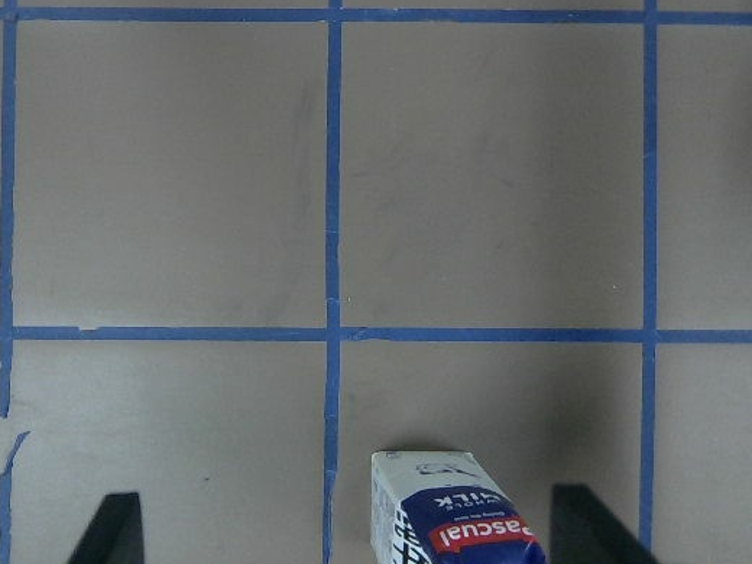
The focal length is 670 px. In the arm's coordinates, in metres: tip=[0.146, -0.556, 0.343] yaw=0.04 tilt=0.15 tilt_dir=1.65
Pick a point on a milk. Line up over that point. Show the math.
Milk: pixel (460, 528)
Going straight down, the gripper lands at: (313, 361)
Error right in the picture ≈ 0.070 m
Error up in the picture ≈ -0.071 m
Picture right, in the arm's axes = (cos(yaw), sin(yaw)) = (cos(0.04), sin(0.04)) = (0.999, 0.040)
Picture up, in the arm's axes = (-sin(yaw), cos(yaw)) = (-0.040, 0.999)
Move = error right × picture right + error up × picture up = 0.070 × (0.999, 0.040) + (-0.071) × (-0.040, 0.999) = (0.073, -0.068) m
Goal = tip + move = (0.146, -0.556) + (0.073, -0.068) = (0.219, -0.624) m
Distance to move = √(0.073² + (-0.068)²) = 0.100 m
Lined up to begin with (within 0.02 m)? 0.100 ≥ 0.02, so no
